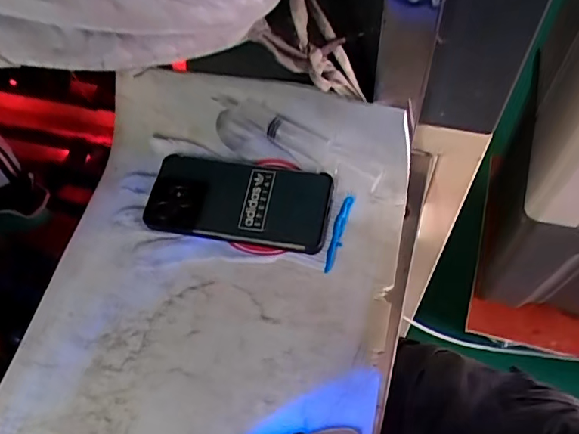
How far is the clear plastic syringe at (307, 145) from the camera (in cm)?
47.5
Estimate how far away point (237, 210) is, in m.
0.465
